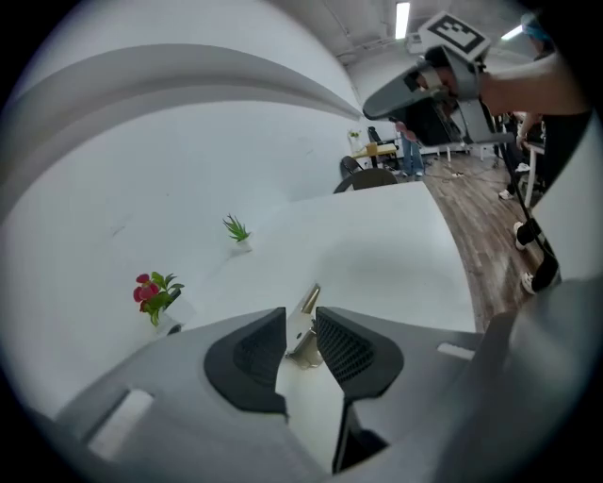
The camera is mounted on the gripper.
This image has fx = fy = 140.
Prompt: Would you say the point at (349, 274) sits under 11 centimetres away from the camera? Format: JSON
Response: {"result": false}

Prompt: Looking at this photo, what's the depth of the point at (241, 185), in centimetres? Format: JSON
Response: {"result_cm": 52}

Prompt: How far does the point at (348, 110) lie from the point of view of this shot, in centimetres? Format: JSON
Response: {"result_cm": 195}

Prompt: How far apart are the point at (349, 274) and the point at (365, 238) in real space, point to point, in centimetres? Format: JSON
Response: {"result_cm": 10}

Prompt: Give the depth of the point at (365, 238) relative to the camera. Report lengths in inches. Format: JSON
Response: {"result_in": 12}

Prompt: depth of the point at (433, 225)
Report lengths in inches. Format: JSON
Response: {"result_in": 9}

